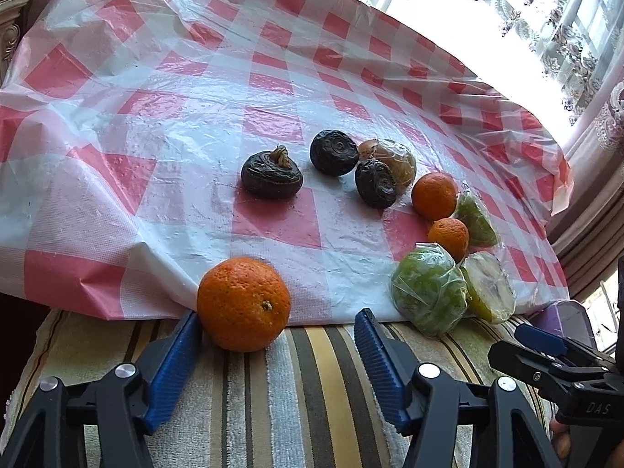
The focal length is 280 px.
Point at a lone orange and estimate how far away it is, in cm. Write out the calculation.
Location: (244, 304)
Edges: (215, 265), (271, 343)
Span in pixels = sqrt((271 - 215)^2 + (343 - 265)^2) = 96 px
Actual span: about 4.0 cm
Distance = focal length * actual span / span in pixels = 280 * 4.0 / 96 = 11.7 cm
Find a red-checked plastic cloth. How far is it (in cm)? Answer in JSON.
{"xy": [168, 91], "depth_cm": 23.9}
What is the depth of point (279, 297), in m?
0.115
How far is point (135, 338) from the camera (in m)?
0.110
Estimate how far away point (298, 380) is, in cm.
11.7
